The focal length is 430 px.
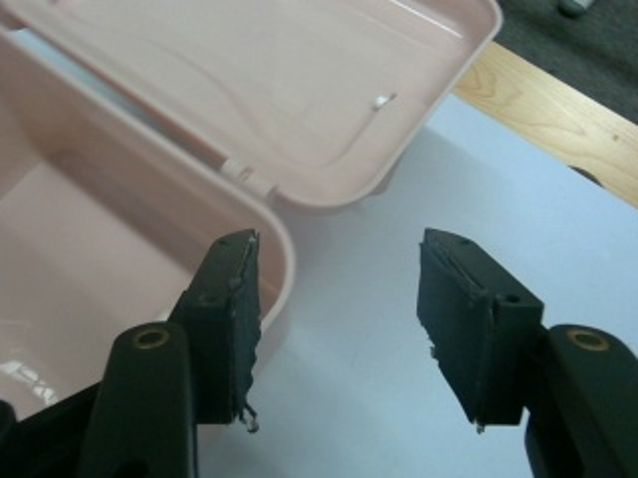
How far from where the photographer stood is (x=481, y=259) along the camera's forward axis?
0.09 m

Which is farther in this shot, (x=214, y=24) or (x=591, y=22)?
(x=591, y=22)

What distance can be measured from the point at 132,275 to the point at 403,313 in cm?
16.9

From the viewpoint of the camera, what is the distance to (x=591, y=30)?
1.19m

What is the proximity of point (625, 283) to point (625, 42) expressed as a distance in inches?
48.49

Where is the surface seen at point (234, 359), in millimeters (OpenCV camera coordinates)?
(-15, 21, 74)

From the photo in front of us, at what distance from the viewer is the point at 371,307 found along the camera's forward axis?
0.27 metres

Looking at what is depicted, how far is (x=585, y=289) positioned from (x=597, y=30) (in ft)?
4.07

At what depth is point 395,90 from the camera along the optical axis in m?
0.20

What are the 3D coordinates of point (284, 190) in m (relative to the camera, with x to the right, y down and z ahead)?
(-0.012, -0.017, 0.151)

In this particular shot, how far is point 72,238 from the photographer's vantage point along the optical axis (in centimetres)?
27.2

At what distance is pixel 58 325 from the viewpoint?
25.5 cm

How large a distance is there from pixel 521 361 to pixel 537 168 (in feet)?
0.86

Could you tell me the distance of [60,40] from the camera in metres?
0.19

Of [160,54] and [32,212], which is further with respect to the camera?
[32,212]

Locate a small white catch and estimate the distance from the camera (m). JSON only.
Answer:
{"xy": [383, 98], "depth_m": 0.202}

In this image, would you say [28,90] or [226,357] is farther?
[28,90]

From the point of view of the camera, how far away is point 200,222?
26.8 cm
